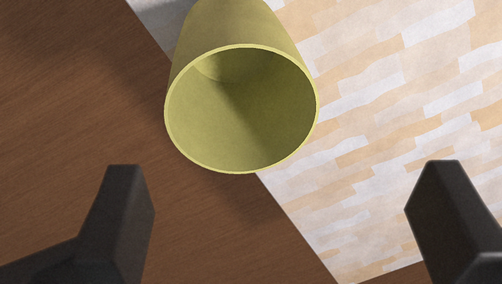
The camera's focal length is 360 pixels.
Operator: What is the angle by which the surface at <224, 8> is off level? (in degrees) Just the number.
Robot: 87
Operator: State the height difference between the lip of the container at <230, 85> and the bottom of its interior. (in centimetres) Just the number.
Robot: 16.2
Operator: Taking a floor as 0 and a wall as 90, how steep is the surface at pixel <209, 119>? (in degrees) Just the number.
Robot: 88
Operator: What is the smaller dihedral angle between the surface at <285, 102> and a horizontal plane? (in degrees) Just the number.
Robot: 88
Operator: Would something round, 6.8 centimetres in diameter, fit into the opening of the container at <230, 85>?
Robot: Yes.
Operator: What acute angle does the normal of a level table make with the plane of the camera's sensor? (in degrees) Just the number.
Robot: 51
